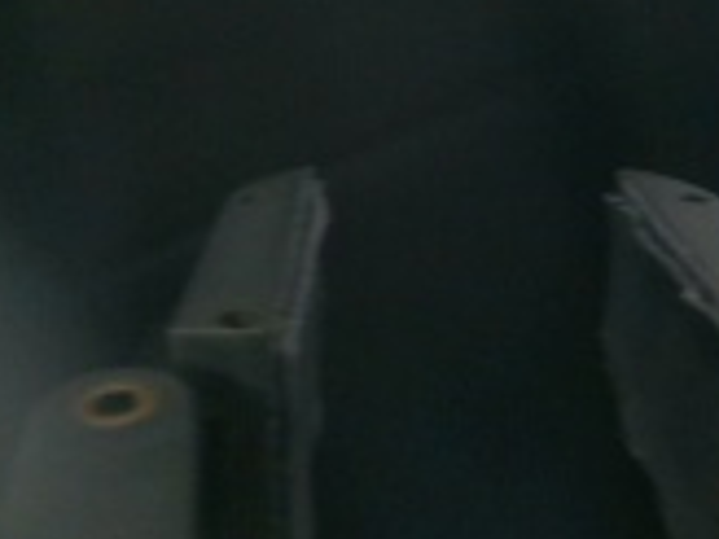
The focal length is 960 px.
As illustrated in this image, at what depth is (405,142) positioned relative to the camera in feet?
0.555

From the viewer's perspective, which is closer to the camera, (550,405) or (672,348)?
(672,348)

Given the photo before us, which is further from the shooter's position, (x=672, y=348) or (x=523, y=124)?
(x=523, y=124)

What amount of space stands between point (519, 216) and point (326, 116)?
4.0 cm

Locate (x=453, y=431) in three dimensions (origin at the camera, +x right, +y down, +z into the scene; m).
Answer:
(0.014, 0.023, 0.139)

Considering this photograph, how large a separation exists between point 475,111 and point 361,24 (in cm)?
2.9

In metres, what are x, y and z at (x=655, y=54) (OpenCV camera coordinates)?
(0.056, -0.041, 0.176)

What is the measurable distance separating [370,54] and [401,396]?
0.223 ft

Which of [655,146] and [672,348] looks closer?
[672,348]

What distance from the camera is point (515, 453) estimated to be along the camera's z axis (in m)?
0.135

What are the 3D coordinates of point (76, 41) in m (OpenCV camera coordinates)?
(-0.054, -0.043, 0.179)

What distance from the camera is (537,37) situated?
0.178 meters

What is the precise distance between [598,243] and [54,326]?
9.0 centimetres

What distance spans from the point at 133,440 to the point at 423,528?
72 mm

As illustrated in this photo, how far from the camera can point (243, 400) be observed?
75 mm

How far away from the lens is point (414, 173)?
166 millimetres

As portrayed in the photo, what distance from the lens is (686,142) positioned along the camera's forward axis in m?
0.169

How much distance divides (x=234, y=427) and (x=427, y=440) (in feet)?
0.223

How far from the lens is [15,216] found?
16.6 cm

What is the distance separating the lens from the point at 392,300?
0.156 m

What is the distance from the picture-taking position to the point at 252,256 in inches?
3.39
